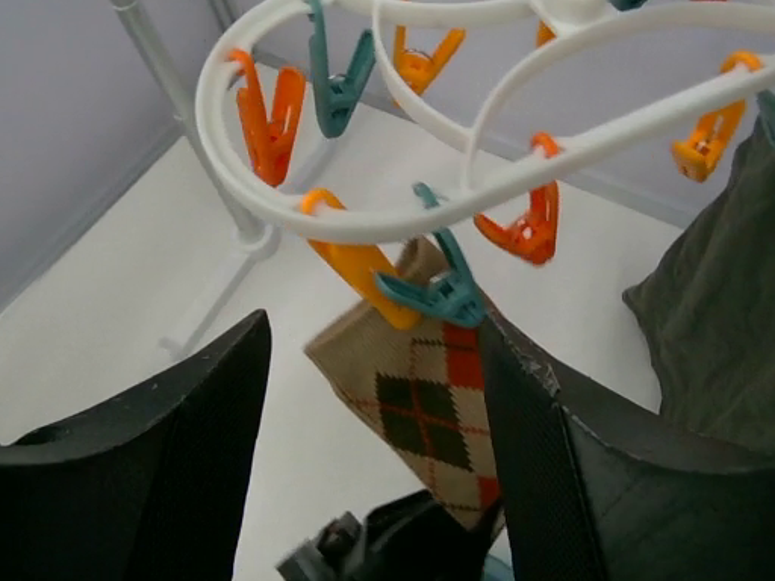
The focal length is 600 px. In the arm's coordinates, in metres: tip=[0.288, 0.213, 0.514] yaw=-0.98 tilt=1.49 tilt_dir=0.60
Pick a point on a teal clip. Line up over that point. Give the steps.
Teal clip: pixel (436, 295)
Spot straight below the gripper: (409, 453)
Gap right in the picture ≈ 0.015 m
Gap up in the picture ≈ 0.037 m
Picture right, in the arm's axes = (cos(yaw), sin(yaw)) = (cos(-0.98), sin(-0.98)) = (0.557, -0.830)
Picture up, in the arm's axes = (-sin(yaw), cos(yaw)) = (0.830, 0.557)
Move = gap right × picture right + gap up × picture up = 0.015 × (0.557, -0.830) + 0.037 × (0.830, 0.557) = (0.039, 0.008) m
New position = tip + move = (0.288, 0.213) + (0.039, 0.008) = (0.327, 0.221) m
Length of the move = √(0.039² + 0.008²) = 0.040 m
Lined up before the move (within 0.02 m)? 0.040 ≥ 0.02, so no
